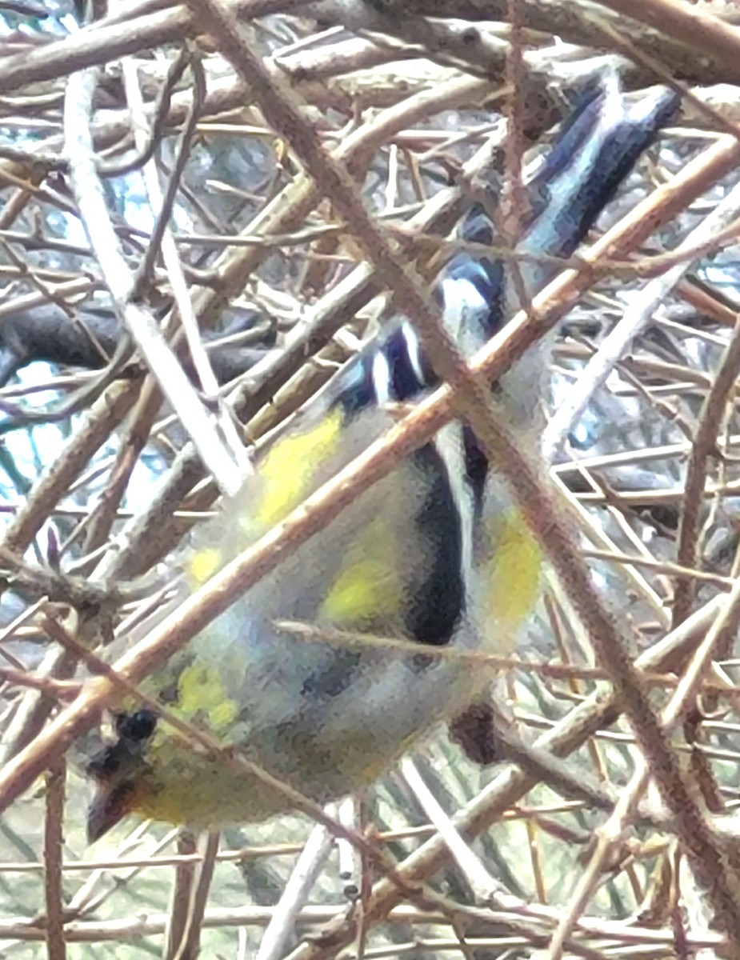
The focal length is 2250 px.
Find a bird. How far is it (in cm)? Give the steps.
Pixel: (374, 550)
Edge pixels: (202, 826), (657, 90)
Apparent span = sqrt((657 - 202)^2 + (826 - 90)^2) = 865 px
Physical span ≈ 11.8 cm
Depth = focal length * physical span / apparent span = 2250 * 11.8 / 865 = 30.7 cm
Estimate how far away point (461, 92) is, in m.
0.332
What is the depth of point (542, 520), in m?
0.223
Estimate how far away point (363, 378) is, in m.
0.321
